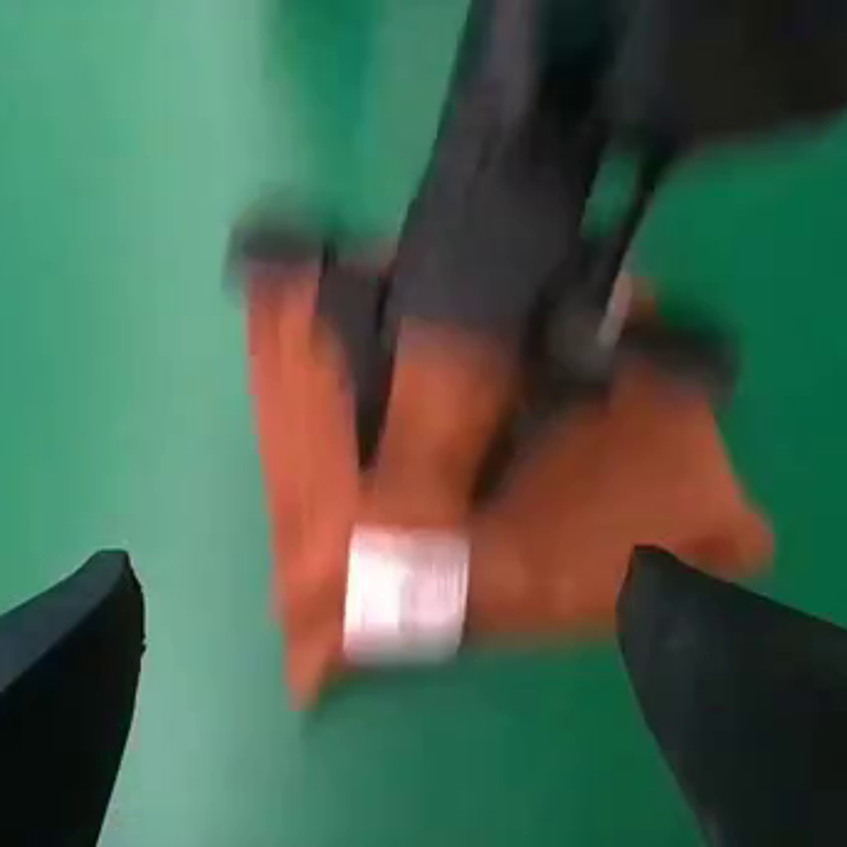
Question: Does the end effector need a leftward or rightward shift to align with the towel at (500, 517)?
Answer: right

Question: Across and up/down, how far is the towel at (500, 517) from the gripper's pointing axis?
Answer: 6.8 cm to the right and 8.0 cm down

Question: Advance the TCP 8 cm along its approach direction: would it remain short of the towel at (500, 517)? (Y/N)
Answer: Y

